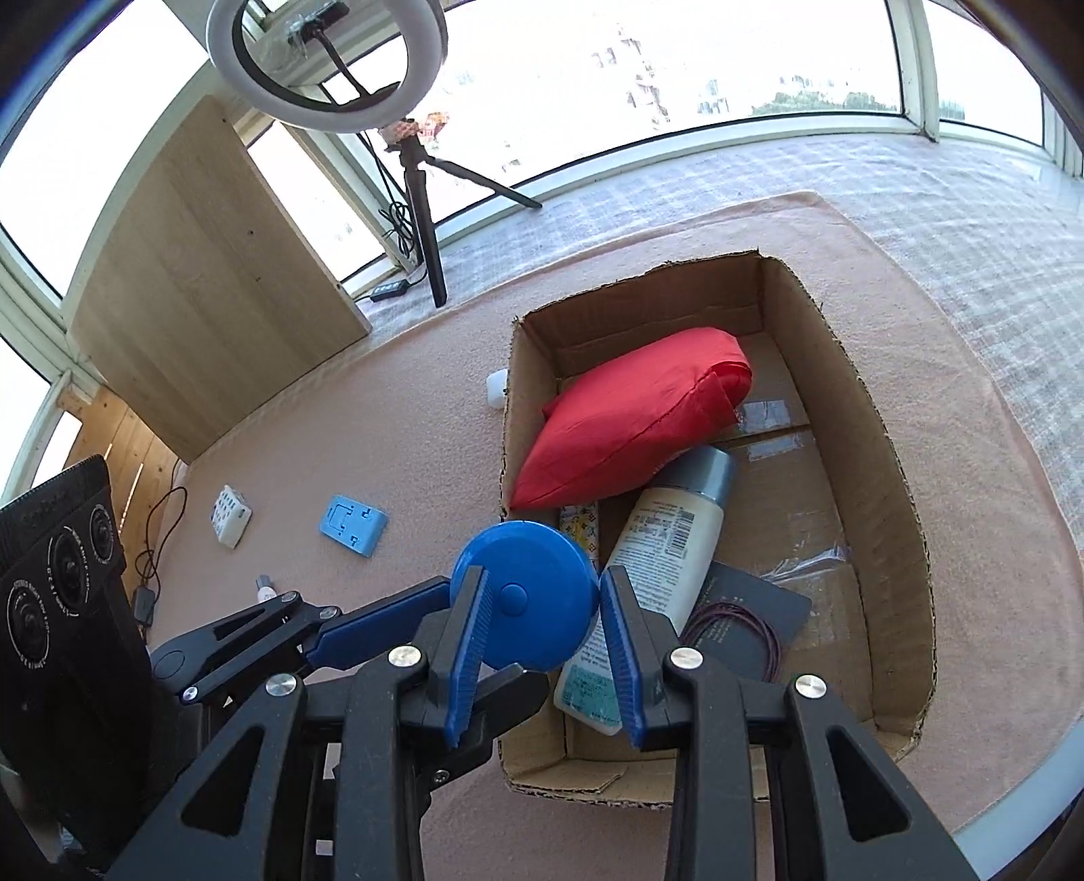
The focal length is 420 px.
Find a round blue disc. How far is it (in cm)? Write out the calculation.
Position in the image: (543, 582)
Endpoints: (491, 526), (564, 661)
Apparent size = √((564 − 491)² + (661 − 526)²) = 153 px
Physical size ≈ 4.4 cm
Depth = focal length × physical size ÷ apparent size = 420 × 4.4 ÷ 153 = 12.1 cm
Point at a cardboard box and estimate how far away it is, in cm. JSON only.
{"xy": [822, 518], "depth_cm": 17.6}
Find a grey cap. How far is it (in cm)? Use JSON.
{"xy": [702, 469], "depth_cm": 18.7}
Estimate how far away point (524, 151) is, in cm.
43.5
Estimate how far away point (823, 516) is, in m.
0.18
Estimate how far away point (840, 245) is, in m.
0.25
